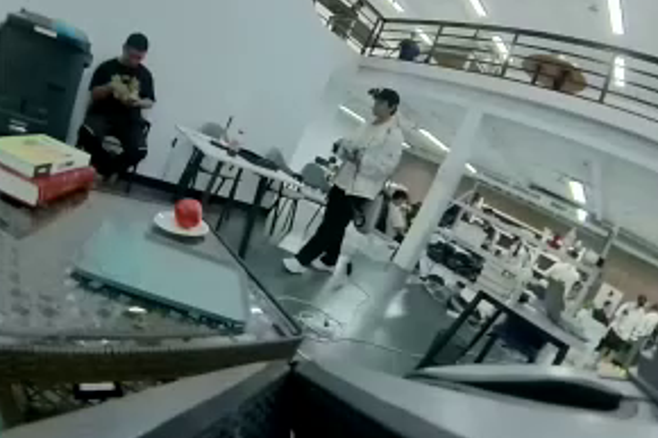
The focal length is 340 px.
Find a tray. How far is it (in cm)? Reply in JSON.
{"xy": [162, 278], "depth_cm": 63.5}
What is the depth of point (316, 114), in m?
4.219
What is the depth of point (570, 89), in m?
3.562
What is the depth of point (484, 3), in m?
4.435
